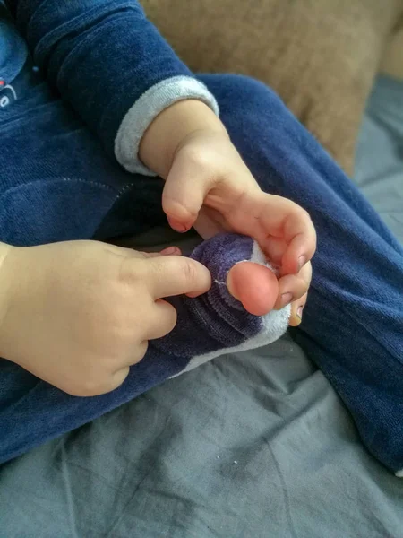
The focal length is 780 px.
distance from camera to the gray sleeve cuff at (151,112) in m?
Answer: Around 0.374 m
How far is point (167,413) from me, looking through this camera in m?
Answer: Around 0.349 m
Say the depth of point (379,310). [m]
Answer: Around 0.356 m
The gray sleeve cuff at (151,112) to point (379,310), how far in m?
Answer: Around 0.142 m
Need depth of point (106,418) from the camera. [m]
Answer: Around 0.350 m
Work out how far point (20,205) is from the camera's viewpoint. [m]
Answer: Around 0.358 m
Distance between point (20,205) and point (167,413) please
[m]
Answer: Around 0.116 m
